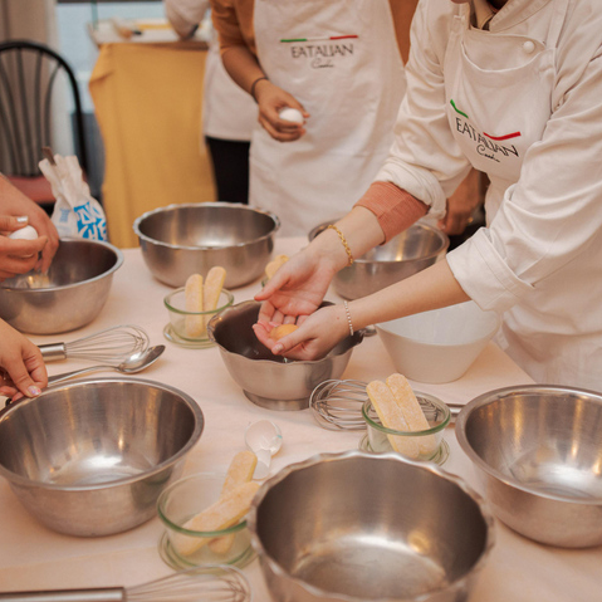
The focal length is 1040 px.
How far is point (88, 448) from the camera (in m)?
1.196
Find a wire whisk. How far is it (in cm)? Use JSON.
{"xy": [146, 598], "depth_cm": 97.5}
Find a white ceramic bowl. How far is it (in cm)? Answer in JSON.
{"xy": [439, 341], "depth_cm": 144.4}
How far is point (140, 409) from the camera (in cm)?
119.6
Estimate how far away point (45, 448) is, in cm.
117.4
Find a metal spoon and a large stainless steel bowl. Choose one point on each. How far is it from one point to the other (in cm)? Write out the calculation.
Metal spoon: pixel (122, 367), depth ≈ 135.6 cm
Large stainless steel bowl: pixel (567, 460), depth ≈ 115.9 cm
Offset across the image ≈ 53.5 cm
Depth offset = 135.6 - 115.9 = 19.7 cm
Straight-line distance = sqrt(offset across the image^2 + depth offset^2) = sqrt(53.5^2 + 19.7^2) = 57.0 cm
